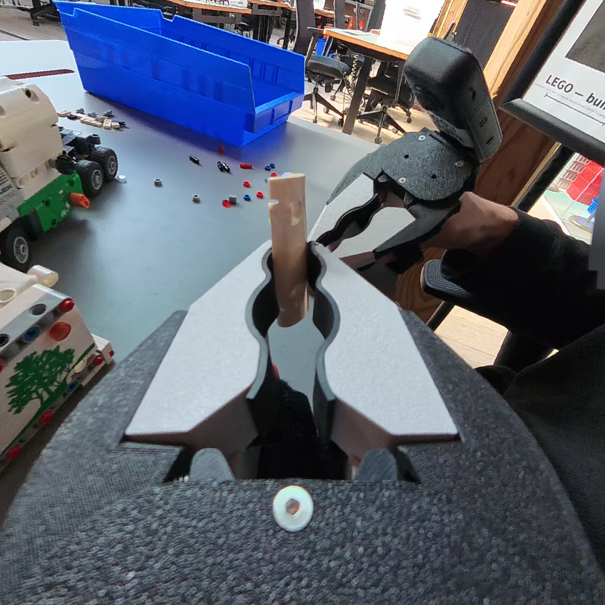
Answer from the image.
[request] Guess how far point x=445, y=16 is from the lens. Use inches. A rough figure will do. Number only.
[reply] 153
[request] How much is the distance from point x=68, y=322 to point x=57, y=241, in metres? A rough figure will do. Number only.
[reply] 0.14
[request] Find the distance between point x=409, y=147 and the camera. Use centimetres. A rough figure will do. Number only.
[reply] 26
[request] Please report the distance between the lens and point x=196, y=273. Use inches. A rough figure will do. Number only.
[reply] 10
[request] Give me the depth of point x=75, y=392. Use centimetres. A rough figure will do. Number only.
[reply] 17
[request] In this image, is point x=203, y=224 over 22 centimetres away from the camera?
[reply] yes
